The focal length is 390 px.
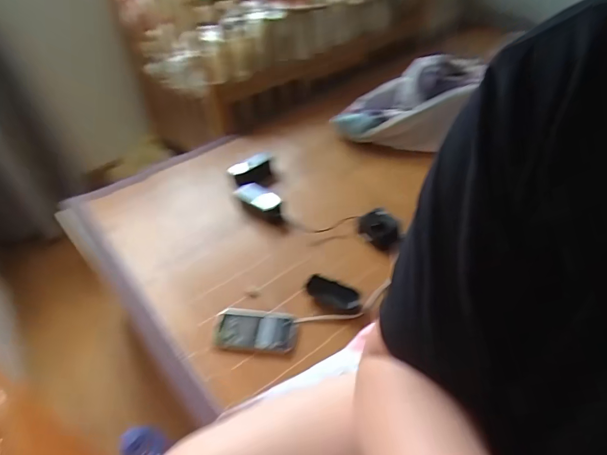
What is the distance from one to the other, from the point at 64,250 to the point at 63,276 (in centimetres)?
14.6

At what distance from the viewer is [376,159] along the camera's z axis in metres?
1.101

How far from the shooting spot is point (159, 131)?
1582 millimetres

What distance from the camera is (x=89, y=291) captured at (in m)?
1.149

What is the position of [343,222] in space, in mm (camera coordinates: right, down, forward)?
(93, -11, 899)

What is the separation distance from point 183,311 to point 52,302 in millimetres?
584

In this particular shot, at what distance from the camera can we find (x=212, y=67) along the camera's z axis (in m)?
1.250

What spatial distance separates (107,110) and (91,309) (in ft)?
2.883

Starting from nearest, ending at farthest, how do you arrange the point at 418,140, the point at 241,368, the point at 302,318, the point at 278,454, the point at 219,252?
the point at 278,454 → the point at 241,368 → the point at 302,318 → the point at 219,252 → the point at 418,140

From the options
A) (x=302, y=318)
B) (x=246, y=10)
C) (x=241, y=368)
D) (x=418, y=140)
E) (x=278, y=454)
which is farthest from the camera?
(x=246, y=10)

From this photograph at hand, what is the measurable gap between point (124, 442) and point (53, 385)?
0.400 m

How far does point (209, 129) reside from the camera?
4.945 ft

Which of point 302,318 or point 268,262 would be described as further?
point 268,262

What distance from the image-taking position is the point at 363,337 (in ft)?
2.056

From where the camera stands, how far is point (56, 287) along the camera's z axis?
1.132 m

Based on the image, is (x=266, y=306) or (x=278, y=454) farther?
(x=266, y=306)

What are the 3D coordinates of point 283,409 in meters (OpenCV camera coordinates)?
(-0.020, 0.180, 0.390)

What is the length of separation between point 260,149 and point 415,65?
0.555 meters

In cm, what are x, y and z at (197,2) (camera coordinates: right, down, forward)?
(-33.5, -71.5, 121.0)

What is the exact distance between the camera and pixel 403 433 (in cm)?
25.2

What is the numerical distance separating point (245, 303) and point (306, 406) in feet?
1.278

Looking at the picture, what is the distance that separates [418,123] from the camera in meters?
1.122
